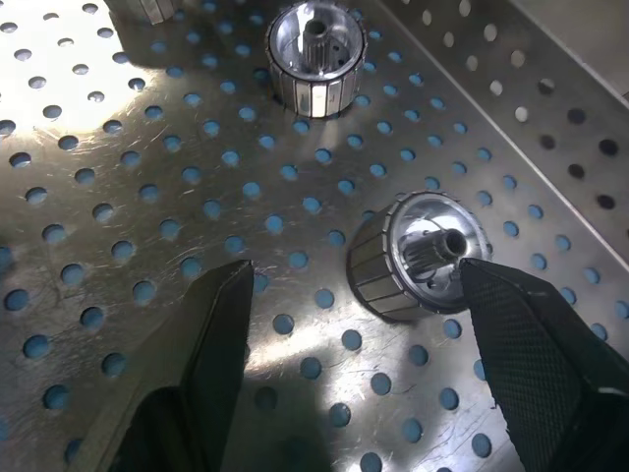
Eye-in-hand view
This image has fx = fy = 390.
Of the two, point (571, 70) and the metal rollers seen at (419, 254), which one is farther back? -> Point (571, 70).
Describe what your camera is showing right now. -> I see shiny, ribbed cylindrical metal parts on a scratched metal surface full of holes, with two dark gripper fingers reaching in from the bottom.
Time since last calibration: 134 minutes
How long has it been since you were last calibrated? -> It has been 134 minutes since my last calibration.
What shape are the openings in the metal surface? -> The openings in the metal surface are round.
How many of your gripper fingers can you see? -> Two fingers
